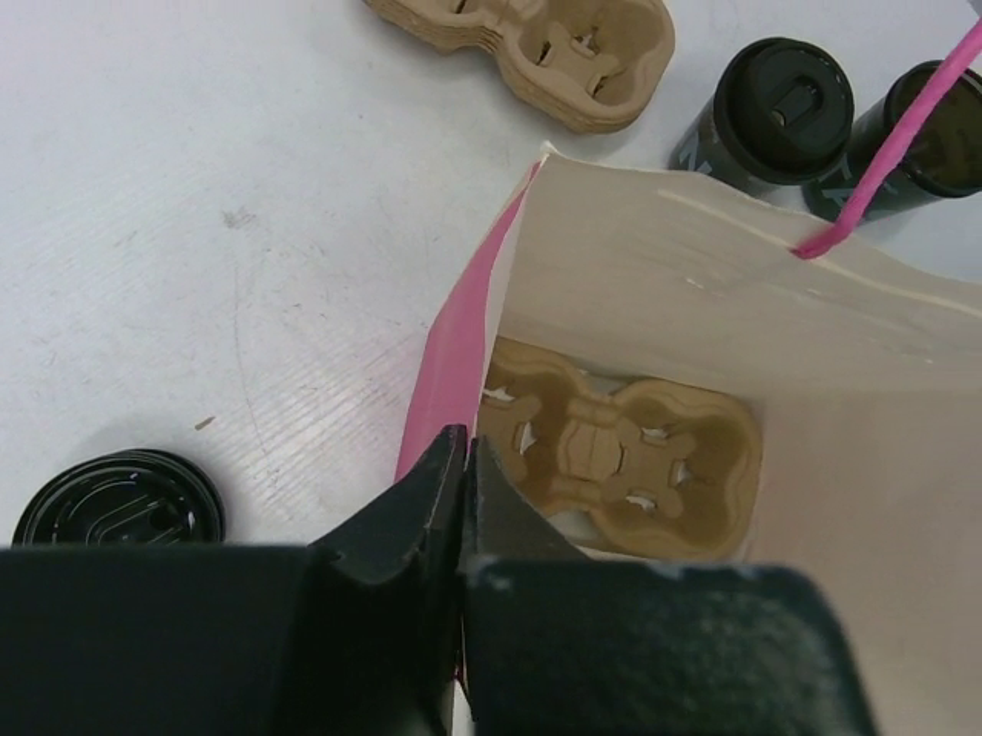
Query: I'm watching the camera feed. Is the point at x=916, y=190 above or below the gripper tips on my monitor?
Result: above
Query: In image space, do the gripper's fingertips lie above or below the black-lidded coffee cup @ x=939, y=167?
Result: below
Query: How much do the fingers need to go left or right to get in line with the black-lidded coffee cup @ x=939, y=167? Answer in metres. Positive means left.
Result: -0.288
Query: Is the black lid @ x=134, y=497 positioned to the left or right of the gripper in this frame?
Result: left
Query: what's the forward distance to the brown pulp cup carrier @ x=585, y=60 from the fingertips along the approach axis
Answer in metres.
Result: 0.358
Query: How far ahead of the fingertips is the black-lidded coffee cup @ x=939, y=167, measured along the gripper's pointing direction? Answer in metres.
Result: 0.265
